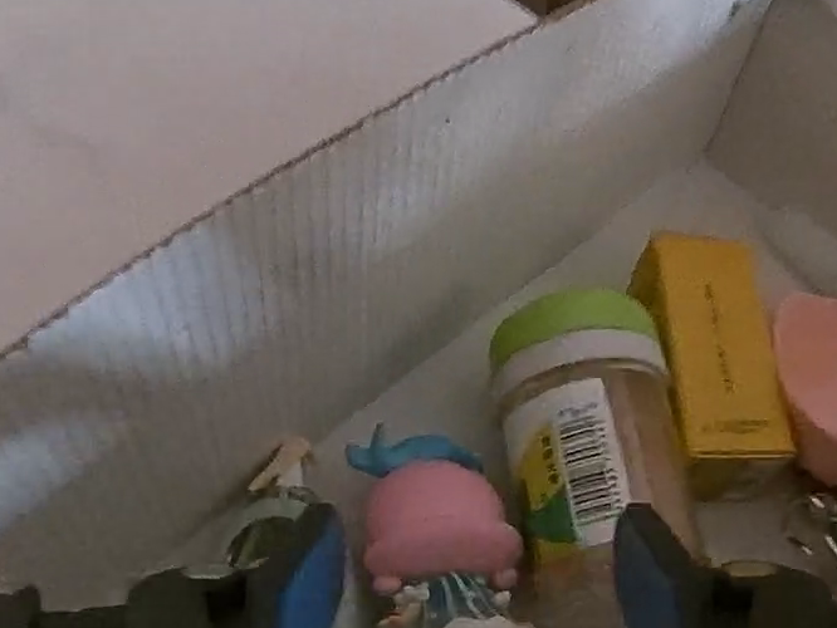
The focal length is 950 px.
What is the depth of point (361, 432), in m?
0.25
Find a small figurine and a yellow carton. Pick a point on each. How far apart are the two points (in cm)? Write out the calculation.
Small figurine: pixel (430, 515), depth: about 20.3 cm
Yellow carton: pixel (695, 283), depth: about 25.1 cm
Gap in the image plane: about 8.7 cm
Depth gap = 25.1 - 20.3 = 4.8 cm
Total distance = sqrt(gap in the image plane^2 + depth gap^2) = sqrt(8.7^2 + 4.8^2) = 9.9 cm
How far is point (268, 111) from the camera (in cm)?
31.1
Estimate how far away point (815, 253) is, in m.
0.29
